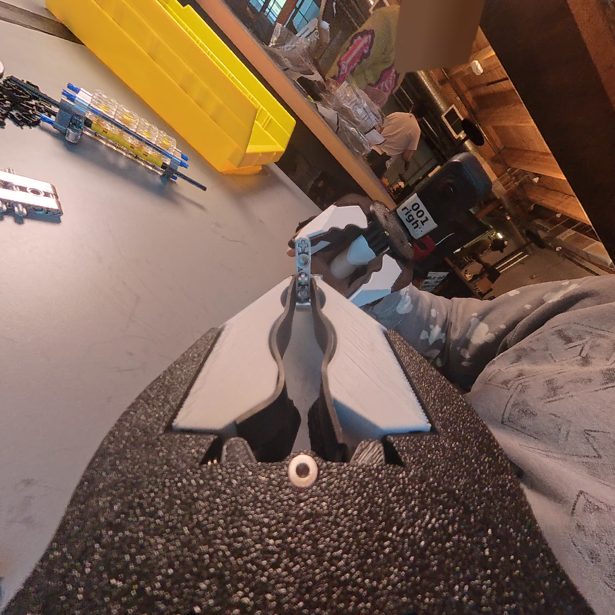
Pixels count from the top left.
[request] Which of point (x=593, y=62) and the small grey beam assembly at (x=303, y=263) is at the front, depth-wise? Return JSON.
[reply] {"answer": "small grey beam assembly at (x=303, y=263)"}
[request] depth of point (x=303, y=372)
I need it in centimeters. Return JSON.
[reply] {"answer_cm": 25}
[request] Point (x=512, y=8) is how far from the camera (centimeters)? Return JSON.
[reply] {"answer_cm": 278}
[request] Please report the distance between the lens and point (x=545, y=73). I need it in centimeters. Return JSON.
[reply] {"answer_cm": 299}
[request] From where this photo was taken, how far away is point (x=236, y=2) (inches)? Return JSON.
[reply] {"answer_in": 27}
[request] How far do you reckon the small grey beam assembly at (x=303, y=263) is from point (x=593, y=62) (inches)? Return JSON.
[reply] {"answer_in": 181}
